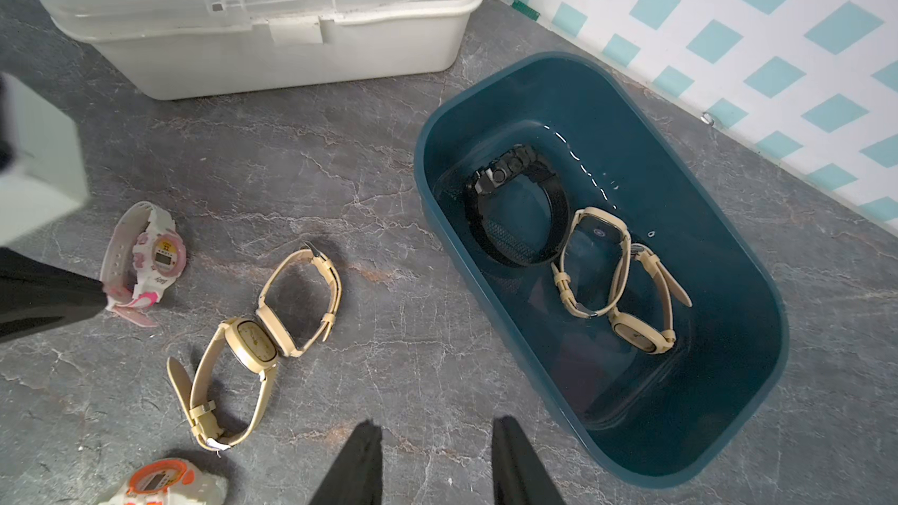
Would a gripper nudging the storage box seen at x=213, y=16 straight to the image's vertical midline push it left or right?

Right

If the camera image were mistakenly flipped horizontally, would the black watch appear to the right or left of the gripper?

Left

